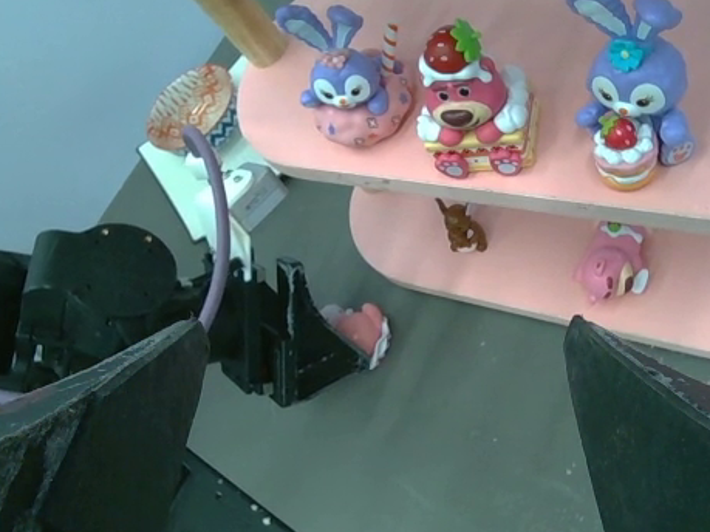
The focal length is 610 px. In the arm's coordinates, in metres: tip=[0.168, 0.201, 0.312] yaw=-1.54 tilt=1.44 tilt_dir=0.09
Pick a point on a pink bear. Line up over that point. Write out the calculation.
Pink bear: at (611, 269)
Spot straight below the gripper: (589, 510)
Gap right in the image ≈ 0.045 m
Gap up in the image ≈ 0.130 m
Image right, in the arm's axes = (cos(yaw), sin(yaw)) = (cos(-1.54), sin(-1.54)) = (0.031, -1.000)
Image up, in the arm's axes = (-sin(yaw), cos(yaw)) = (1.000, 0.031)
Move = gap right × image right + gap up × image up = 0.045 × (0.031, -1.000) + 0.130 × (1.000, 0.031) = (0.131, -0.041) m
Target = tip + move = (0.168, 0.201) + (0.131, -0.041) = (0.299, 0.160) m
Distance to move = √(0.131² + (-0.041)²) = 0.137 m
Lined up already (within 0.02 m)? 0.137 ≥ 0.02, so no
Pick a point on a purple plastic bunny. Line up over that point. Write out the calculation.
Purple plastic bunny: at (636, 79)
Spot straight below the gripper: (589, 510)
Gap right in the image ≈ 0.075 m
Gap up in the image ≈ 0.112 m
Image right, in the arm's axes = (cos(yaw), sin(yaw)) = (cos(-1.54), sin(-1.54)) = (0.031, -1.000)
Image up, in the arm's axes = (-sin(yaw), cos(yaw)) = (1.000, 0.031)
Move = gap right × image right + gap up × image up = 0.075 × (0.031, -1.000) + 0.112 × (1.000, 0.031) = (0.114, -0.072) m
Target = tip + move = (0.168, 0.201) + (0.114, -0.072) = (0.282, 0.129) m
Distance to move = √(0.114² + (-0.072)²) = 0.135 m
Lined up already (within 0.02 m)? 0.135 ≥ 0.02, so no
